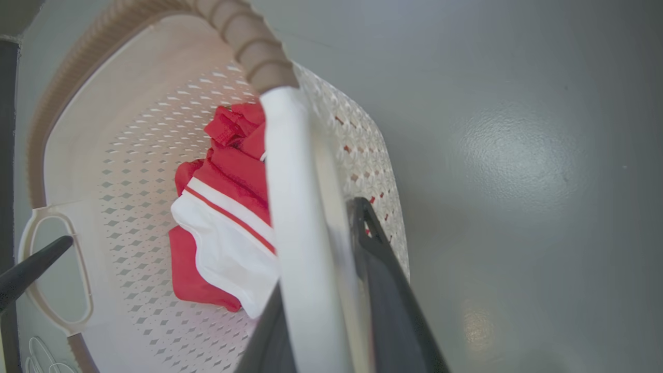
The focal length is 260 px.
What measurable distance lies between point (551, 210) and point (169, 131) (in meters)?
0.32

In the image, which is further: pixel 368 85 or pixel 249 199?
pixel 368 85

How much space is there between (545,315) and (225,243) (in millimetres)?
254

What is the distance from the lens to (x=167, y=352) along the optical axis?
0.21 metres

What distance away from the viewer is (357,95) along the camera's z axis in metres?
0.24

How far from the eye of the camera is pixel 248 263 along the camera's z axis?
172 mm

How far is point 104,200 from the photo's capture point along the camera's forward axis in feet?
0.73

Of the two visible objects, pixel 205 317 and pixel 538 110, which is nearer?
pixel 538 110

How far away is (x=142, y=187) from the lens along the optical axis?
23.8cm

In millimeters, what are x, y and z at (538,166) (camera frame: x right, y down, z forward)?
(162, -16, 191)

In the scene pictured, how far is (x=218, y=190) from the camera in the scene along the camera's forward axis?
7.16 inches

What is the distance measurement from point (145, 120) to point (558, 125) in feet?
1.04

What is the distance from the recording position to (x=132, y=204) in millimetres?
236

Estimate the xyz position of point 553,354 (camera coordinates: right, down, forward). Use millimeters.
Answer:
(182, 137, 193)

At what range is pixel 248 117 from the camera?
179 millimetres

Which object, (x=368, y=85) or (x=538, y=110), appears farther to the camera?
(x=368, y=85)

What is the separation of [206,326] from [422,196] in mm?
235

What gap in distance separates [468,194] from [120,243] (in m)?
0.32

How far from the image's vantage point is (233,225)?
0.17 metres

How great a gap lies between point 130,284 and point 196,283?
0.07m

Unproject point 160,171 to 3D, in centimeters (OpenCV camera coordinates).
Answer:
(-16.4, -1.5, 24.1)
